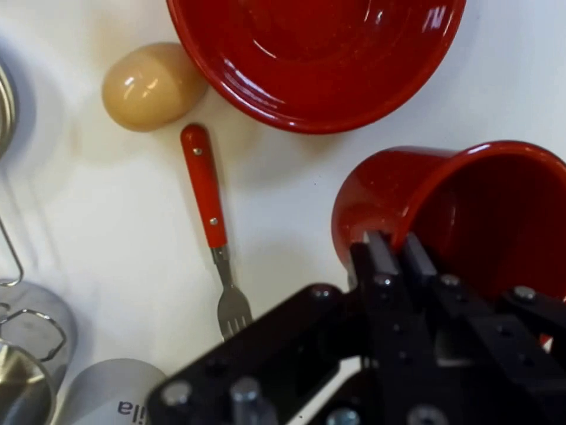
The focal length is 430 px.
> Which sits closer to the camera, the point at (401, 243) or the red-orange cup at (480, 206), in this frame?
The point at (401, 243)
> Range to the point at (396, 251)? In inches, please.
6.1 inches
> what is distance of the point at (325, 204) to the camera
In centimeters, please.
32.9 centimeters
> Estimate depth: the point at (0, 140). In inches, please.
10.8 inches
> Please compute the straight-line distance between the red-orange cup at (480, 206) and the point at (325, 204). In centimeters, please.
13.3 centimeters
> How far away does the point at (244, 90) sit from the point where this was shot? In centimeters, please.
24.8 centimeters
